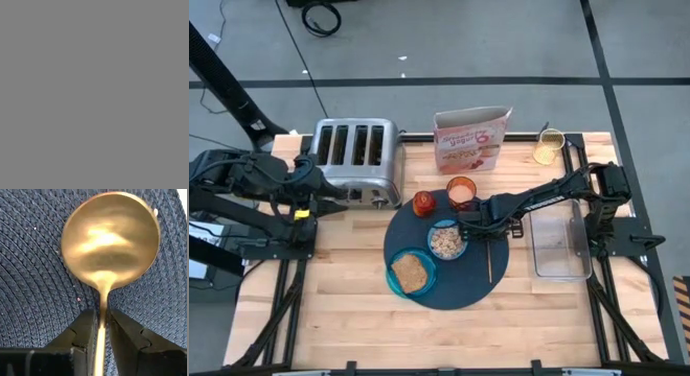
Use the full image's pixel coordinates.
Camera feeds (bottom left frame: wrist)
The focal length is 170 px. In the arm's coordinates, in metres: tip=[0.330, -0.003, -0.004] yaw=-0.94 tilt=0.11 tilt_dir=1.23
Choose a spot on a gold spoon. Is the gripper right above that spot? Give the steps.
Gold spoon: at (105, 246)
Where the gripper would land: (103, 311)
Error right in the image ≈ 0.001 m
Error up in the image ≈ 0.042 m
Image right, in the arm's axes = (cos(yaw), sin(yaw)) = (cos(-0.94), sin(-0.94)) = (0.590, -0.808)
Image up, in the arm's axes = (-sin(yaw), cos(yaw)) = (0.808, 0.590)
Move = error right * image right + error up * image up = 0.001 * (0.590, -0.808) + 0.042 * (0.808, 0.590) = (0.035, 0.024) m
New position = tip + move = (0.330, -0.003) + (0.035, 0.024) = (0.365, 0.021) m
Distance to move = sqrt(0.035^2 + 0.024^2) = 0.042 m
Lined up (within 0.02 m)? 0.042 >= 0.02, so no
